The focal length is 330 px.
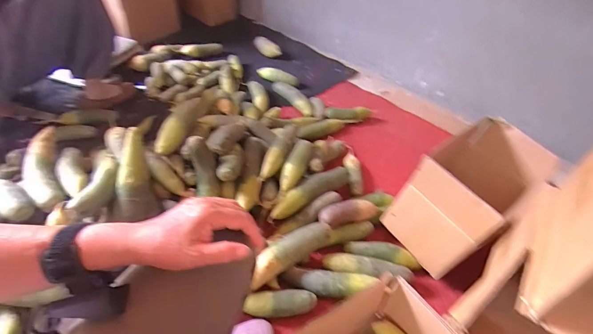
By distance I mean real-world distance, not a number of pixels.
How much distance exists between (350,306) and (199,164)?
22.31 inches

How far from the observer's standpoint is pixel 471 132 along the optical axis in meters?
0.94

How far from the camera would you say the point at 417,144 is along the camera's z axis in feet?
4.19

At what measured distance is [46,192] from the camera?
0.68 metres

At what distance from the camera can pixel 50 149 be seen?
770 mm

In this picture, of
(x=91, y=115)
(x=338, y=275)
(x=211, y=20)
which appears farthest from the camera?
(x=211, y=20)

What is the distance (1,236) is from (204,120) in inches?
29.86

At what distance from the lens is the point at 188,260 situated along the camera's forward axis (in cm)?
32.7

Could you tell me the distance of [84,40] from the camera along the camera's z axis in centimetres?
109.3

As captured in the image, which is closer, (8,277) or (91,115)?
(8,277)

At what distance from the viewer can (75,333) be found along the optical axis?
1.123 feet

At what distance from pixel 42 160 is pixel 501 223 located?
3.258 ft

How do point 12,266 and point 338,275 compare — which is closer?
point 12,266

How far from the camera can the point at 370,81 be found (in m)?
1.52

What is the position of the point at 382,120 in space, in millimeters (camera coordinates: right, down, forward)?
(337, -181, 1300)

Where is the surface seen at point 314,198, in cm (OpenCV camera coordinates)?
(5.2, 8.8, 93.2)

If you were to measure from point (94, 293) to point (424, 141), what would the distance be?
1.20 m

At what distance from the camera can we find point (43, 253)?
1.015ft

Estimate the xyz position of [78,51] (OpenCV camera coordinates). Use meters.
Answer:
(-0.743, -0.393, 1.128)

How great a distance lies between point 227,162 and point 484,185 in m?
0.77

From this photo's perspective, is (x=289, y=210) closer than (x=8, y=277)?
No

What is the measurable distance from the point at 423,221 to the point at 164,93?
1012mm

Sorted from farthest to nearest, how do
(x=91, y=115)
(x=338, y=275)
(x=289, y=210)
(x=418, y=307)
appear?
1. (x=91, y=115)
2. (x=289, y=210)
3. (x=338, y=275)
4. (x=418, y=307)
